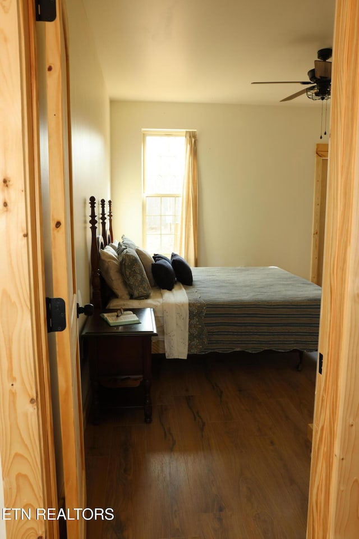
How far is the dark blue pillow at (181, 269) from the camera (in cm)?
416.8
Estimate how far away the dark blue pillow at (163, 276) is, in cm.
386.9
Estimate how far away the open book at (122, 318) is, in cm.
292.0
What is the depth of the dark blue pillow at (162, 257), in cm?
441.0
